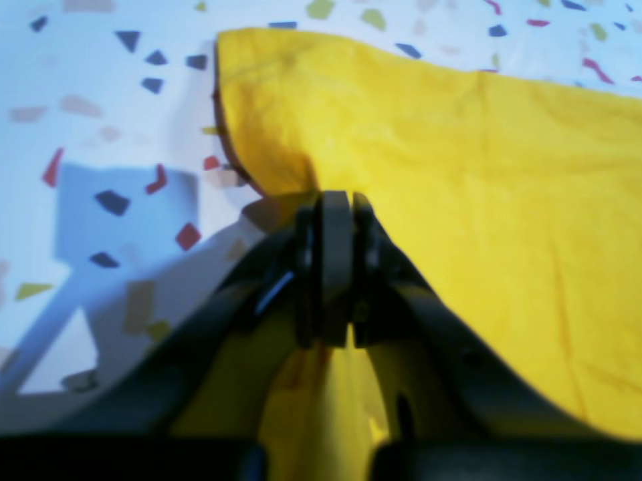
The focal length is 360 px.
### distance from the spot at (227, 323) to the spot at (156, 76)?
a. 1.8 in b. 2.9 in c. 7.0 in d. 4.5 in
d

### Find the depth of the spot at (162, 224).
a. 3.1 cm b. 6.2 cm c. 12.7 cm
c

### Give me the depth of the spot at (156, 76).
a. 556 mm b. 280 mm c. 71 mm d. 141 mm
d

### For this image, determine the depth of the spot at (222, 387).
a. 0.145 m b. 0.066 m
b

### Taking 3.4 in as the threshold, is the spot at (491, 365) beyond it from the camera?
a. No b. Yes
a

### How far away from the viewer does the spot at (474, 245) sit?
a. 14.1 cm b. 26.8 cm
a

